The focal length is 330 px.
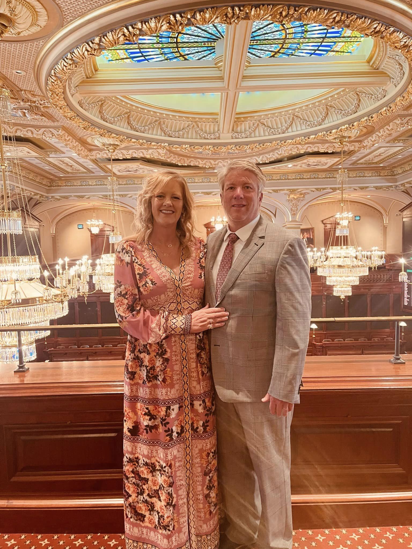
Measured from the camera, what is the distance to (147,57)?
3.82m

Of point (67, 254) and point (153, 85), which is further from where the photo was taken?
point (67, 254)

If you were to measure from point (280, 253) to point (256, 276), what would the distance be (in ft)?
0.46

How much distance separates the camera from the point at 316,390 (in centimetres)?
194

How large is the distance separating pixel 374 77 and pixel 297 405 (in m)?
3.98

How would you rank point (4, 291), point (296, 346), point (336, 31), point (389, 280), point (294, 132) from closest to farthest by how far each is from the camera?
1. point (296, 346)
2. point (4, 291)
3. point (336, 31)
4. point (294, 132)
5. point (389, 280)

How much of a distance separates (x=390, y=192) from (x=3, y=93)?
1005cm

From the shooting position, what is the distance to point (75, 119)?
4516 millimetres

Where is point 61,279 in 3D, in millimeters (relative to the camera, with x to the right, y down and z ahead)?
(-1919, 66, 4430)

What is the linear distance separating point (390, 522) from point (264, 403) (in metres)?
1.32

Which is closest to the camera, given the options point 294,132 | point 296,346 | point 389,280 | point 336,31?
point 296,346

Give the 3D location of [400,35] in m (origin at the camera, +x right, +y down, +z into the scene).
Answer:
(1.47, -1.81, 2.51)

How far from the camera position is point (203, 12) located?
7.24ft

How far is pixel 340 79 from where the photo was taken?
4.03 m

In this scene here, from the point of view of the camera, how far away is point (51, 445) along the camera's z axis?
2027 millimetres

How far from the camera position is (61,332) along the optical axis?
11516mm

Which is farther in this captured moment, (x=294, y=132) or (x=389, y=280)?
(x=389, y=280)

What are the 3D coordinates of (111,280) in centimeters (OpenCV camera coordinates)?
(-162, 10, 573)

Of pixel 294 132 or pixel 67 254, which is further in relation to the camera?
pixel 67 254

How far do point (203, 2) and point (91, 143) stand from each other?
441 centimetres

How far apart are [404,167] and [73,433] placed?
9.87 meters

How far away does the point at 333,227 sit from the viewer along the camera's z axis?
43.7 feet

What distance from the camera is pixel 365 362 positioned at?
2.26 m
